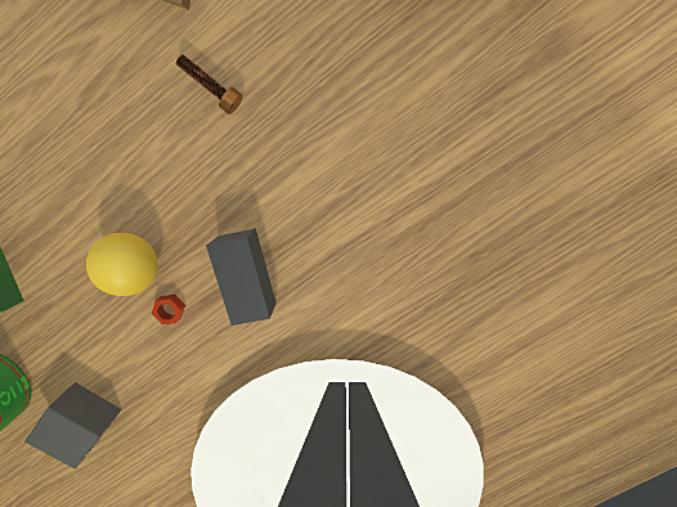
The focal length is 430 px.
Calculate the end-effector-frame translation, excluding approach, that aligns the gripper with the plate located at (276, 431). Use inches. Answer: Adjust 2.3in to the left and 6.1in down.
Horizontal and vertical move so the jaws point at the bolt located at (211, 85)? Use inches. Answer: Adjust 3.2in to the left and 4.2in up.
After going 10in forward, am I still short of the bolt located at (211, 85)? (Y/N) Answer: N
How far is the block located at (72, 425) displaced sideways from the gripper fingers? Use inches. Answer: From here, 8.0in to the left.
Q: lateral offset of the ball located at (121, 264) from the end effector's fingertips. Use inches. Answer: 5.6in to the left, roughly.
